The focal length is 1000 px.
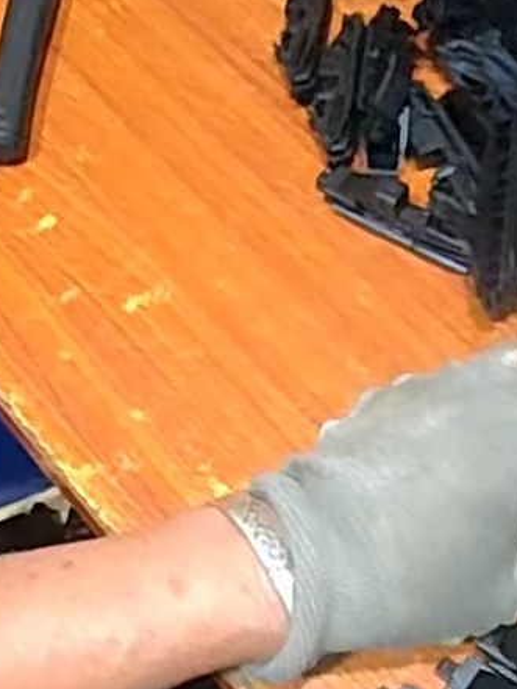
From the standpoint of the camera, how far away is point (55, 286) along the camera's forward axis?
419 millimetres

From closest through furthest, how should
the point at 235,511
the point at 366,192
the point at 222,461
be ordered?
the point at 235,511
the point at 222,461
the point at 366,192

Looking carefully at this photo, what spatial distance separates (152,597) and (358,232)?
0.20m

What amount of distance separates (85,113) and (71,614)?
0.26 metres

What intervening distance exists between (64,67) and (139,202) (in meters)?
0.09

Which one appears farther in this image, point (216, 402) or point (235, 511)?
point (216, 402)

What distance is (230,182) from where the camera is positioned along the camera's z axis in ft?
1.48

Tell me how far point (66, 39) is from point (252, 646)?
1.036ft

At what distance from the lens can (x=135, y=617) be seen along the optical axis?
0.949 ft

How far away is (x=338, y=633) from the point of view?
296 millimetres

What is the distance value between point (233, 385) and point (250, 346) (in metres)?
0.02

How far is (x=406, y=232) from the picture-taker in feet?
1.41

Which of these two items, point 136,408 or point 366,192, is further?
point 366,192

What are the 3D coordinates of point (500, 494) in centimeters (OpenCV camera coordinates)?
(7.1, 4.5, 29.6)

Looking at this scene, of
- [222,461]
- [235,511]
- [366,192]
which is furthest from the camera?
[366,192]

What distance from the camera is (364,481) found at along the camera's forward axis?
12.19 inches

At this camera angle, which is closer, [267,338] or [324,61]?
[267,338]

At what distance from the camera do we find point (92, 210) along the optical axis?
17.41 inches

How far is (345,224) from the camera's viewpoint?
0.44 m

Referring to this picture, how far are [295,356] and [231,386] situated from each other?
0.094ft

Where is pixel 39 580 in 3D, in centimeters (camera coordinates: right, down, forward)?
(-6.7, 7.2, 29.8)

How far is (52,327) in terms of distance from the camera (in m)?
0.41

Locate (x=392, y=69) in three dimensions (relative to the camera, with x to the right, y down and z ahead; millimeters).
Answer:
(56, -112, 451)
